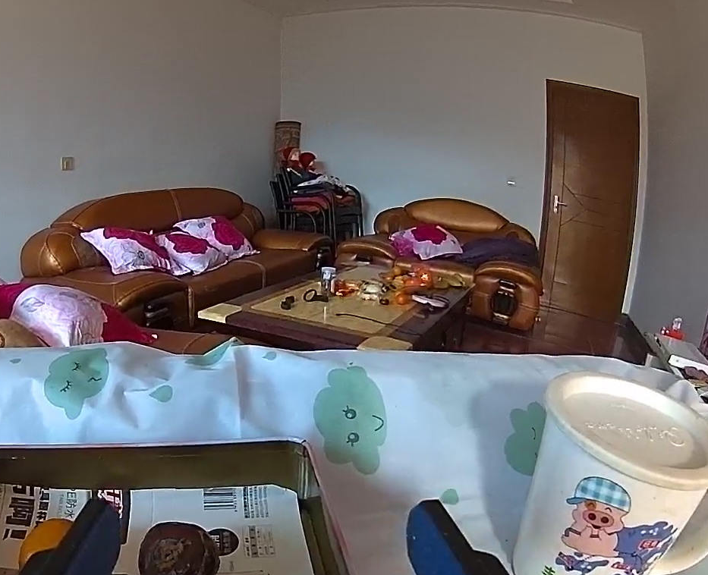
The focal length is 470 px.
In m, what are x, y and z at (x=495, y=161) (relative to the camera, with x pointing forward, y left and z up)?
(4.038, -1.314, 1.173)

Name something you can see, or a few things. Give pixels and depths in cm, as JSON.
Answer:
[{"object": "lidded white cartoon mug", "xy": [620, 498], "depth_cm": 14.7}]

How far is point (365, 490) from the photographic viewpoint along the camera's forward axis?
0.25 m

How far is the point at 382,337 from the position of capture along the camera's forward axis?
5.006 ft

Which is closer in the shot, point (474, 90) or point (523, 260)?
point (523, 260)

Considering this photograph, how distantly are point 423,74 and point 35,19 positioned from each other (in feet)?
10.65

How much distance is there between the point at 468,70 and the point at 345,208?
180.8 cm

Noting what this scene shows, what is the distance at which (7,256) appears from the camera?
82.71 inches

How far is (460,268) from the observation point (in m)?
3.24

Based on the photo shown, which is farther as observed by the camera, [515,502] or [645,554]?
[515,502]

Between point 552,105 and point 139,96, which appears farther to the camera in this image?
point 552,105

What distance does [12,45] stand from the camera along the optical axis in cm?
191.1

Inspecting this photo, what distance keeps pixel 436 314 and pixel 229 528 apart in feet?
5.58

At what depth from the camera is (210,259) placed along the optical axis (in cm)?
266.3

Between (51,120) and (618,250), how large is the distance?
4.49 metres

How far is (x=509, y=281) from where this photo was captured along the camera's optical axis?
10.297 feet

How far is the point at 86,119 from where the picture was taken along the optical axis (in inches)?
99.43

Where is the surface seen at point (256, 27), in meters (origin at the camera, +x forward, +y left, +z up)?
(4.075, 0.803, 2.638)
